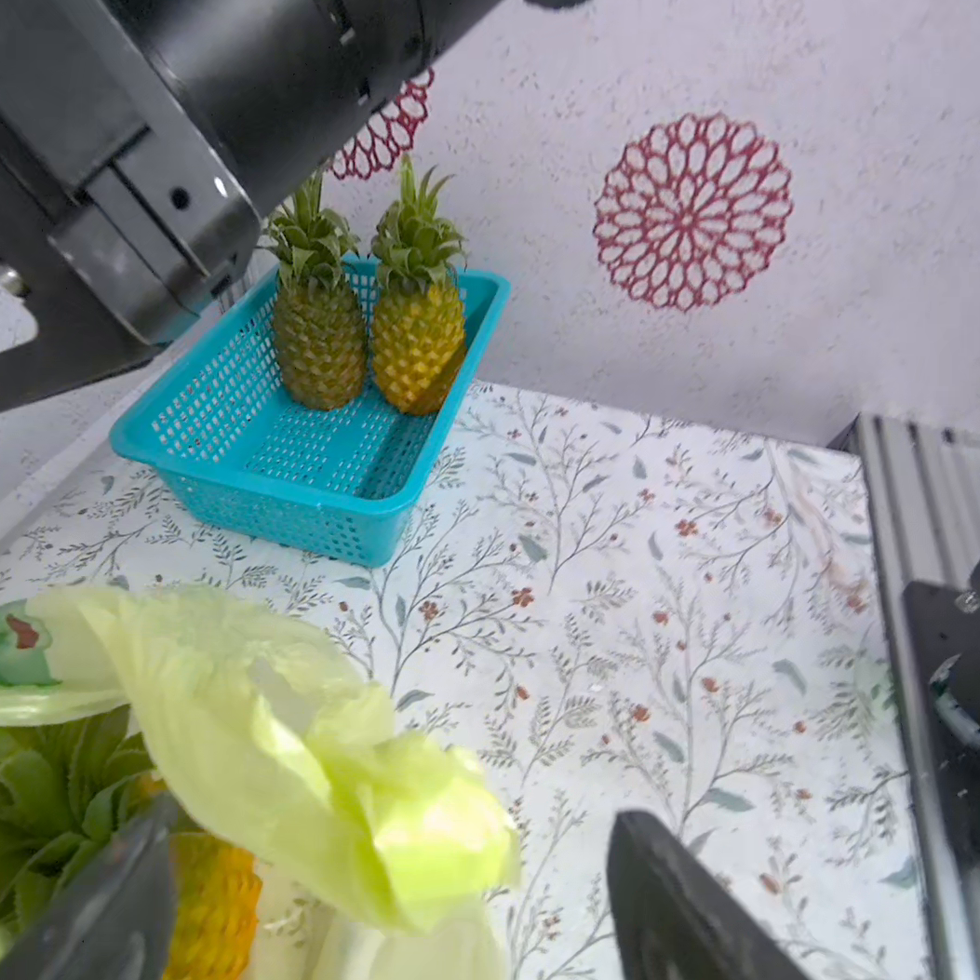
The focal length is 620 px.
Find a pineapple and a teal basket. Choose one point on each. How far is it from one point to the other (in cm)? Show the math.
Pineapple: at (419, 314), depth ≈ 58.0 cm
Teal basket: at (295, 457), depth ≈ 62.6 cm
Gap across the image ≈ 17.3 cm
Depth gap = 62.6 - 58.0 = 4.6 cm
Distance = sqrt(gap across the image^2 + depth gap^2) = sqrt(17.3^2 + 4.6^2) = 17.9 cm
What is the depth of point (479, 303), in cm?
65.7
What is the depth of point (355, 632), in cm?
48.1
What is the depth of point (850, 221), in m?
0.54
